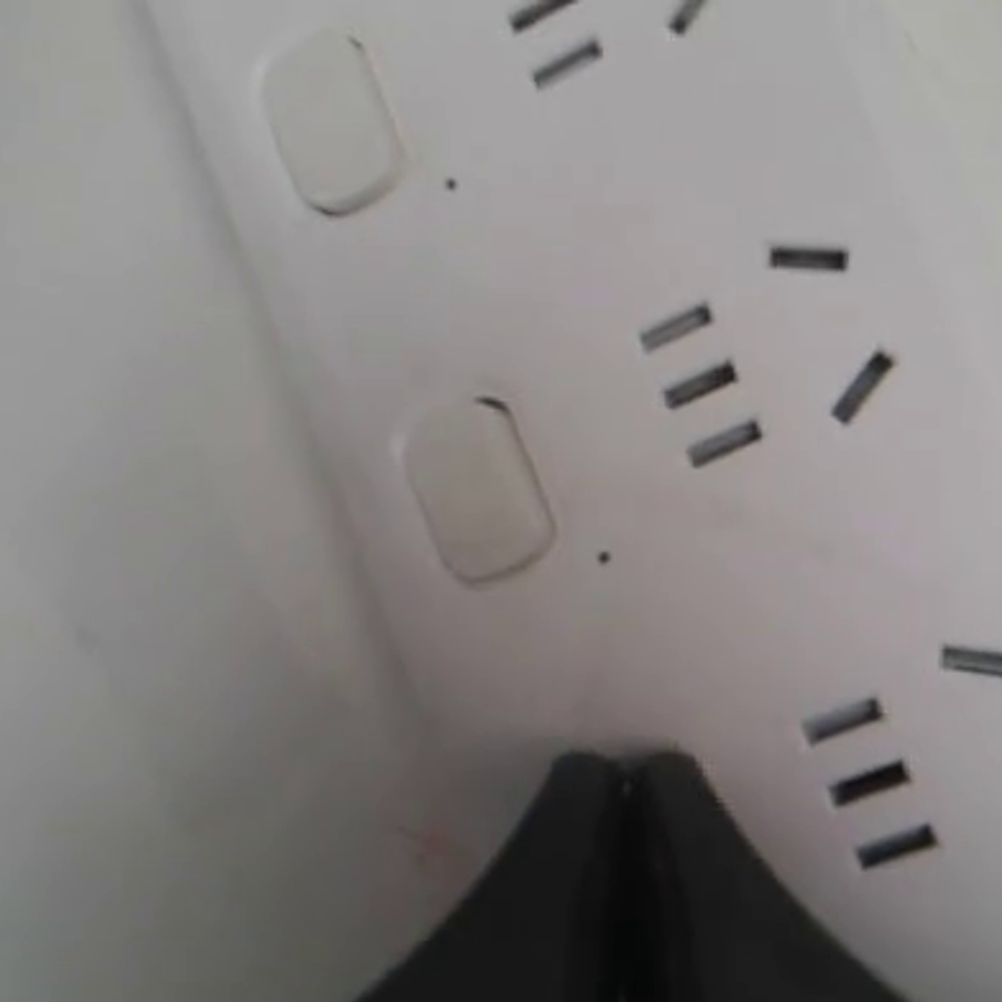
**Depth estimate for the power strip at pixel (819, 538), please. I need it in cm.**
approx. 13.0cm

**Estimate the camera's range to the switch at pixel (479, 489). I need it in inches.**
approx. 5.4in

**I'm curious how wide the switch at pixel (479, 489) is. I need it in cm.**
approx. 1.4cm

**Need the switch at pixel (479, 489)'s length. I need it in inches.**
approx. 0.8in

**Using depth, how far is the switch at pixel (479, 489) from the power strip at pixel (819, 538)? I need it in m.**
approx. 0.037m

